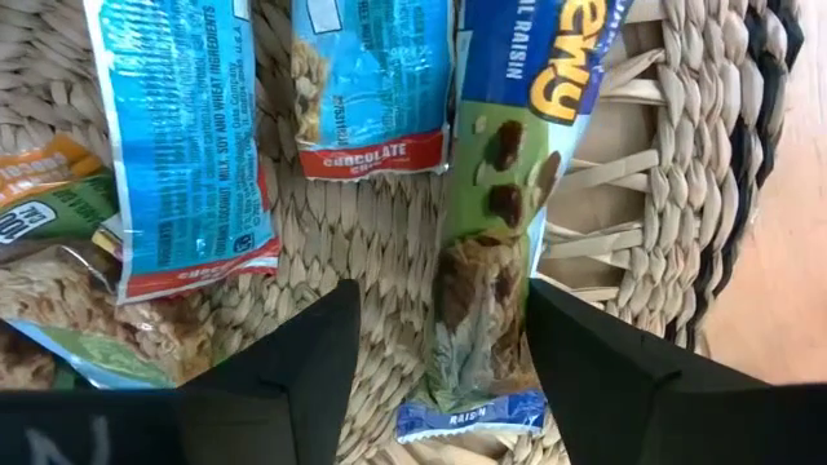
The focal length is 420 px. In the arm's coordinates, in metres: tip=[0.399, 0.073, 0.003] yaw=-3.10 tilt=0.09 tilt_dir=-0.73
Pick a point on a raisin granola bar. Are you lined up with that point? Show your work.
Raisin granola bar: pixel (485, 279)
Spot straight below the gripper: (451, 301)
Error right in the picture ≈ 0.007 m
Error up in the picture ≈ 0.014 m
Picture right, in the arm's axes = (cos(yaw), sin(yaw)) = (cos(-3.10), sin(-3.10)) = (-0.999, -0.042)
Picture up, in the arm's axes = (-sin(yaw), cos(yaw)) = (0.042, -0.999)
Move = error right × picture right + error up × picture up = 0.007 × (-0.999, -0.042) + 0.014 × (0.042, -0.999) = (-0.006, -0.014) m
Target = tip + move = (0.399, 0.073) + (-0.006, -0.014) = (0.393, 0.059) m
Distance to move = √((-0.006)² + (-0.014)²) = 0.015 m
Lined up (within 0.02 m)? 0.015 < 0.02, so yes
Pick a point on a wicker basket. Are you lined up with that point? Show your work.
Wicker basket: pixel (672, 168)
Spot straight below the gripper: (451, 301)
Error right in the picture ≈ 0.053 m
Error up in the picture ≈ 0.035 m
Picture right, in the arm's axes = (cos(yaw), sin(yaw)) = (cos(-3.10), sin(-3.10)) = (-0.999, -0.042)
Picture up, in the arm's axes = (-sin(yaw), cos(yaw)) = (0.042, -0.999)
Move = error right × picture right + error up × picture up = 0.053 × (-0.999, -0.042) + 0.035 × (0.042, -0.999) = (-0.051, -0.037) m
Target = tip + move = (0.399, 0.073) + (-0.051, -0.037) = (0.348, 0.036) m
Distance to move = √((-0.051)² + (-0.037)²) = 0.063 m
Lined up (within 0.02 m)? 0.063 ≥ 0.02, so no
